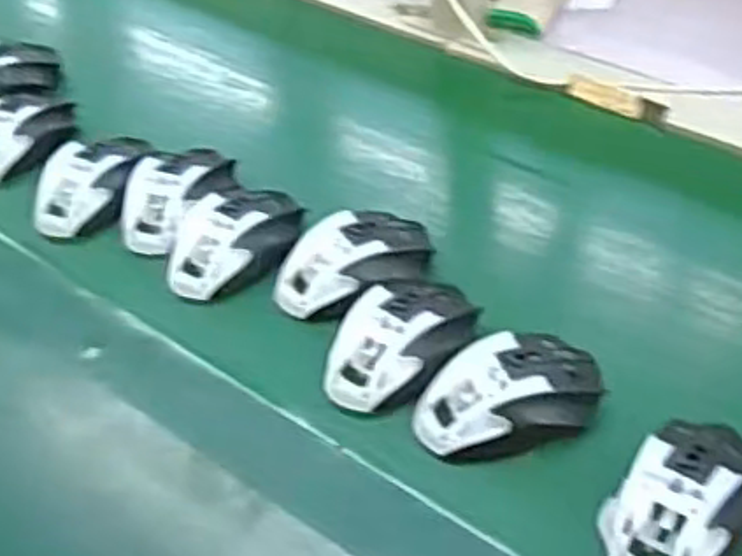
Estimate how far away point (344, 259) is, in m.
0.683
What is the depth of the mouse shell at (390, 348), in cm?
64.3
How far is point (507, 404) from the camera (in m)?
0.590
